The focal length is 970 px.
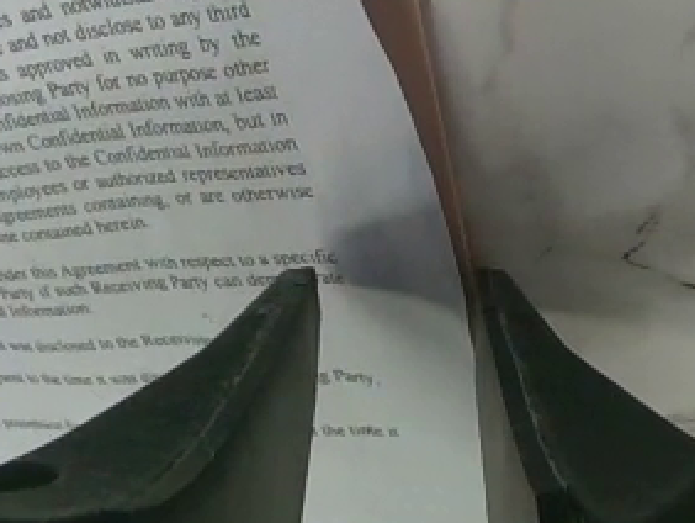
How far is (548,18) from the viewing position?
121 millimetres

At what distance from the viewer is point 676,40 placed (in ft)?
0.38

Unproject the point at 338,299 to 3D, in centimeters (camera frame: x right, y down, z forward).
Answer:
(-0.1, 0.6, 16.5)

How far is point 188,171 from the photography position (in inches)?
6.30

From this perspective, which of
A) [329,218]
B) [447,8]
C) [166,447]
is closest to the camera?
[166,447]

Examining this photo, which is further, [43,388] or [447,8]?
[43,388]

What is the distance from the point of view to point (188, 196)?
0.16 m

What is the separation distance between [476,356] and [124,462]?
0.07 m

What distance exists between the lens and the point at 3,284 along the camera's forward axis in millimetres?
196

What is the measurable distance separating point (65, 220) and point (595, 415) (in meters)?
0.12

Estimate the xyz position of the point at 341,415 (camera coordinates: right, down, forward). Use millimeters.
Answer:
(-1, 28, 183)

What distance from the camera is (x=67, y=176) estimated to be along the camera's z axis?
0.560ft

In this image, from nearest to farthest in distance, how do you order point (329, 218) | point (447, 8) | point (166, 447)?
point (166, 447) → point (447, 8) → point (329, 218)

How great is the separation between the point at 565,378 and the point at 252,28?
2.75 inches

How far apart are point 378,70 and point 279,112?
0.02 m

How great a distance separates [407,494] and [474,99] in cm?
8.9

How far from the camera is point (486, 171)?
0.455ft

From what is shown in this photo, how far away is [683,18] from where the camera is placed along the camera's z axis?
11.4cm

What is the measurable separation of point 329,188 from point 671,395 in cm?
6.3

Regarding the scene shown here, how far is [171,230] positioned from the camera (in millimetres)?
170

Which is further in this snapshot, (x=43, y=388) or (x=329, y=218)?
(x=43, y=388)

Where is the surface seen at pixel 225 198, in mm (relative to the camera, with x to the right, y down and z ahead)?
(-20, -11, 161)
